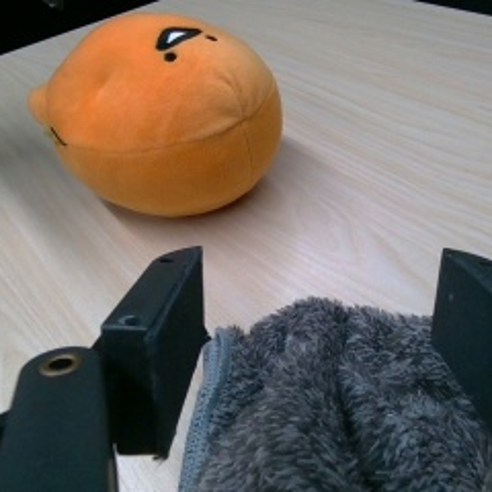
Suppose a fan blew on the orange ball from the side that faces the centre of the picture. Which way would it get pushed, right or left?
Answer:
left
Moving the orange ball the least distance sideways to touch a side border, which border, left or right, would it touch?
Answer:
left
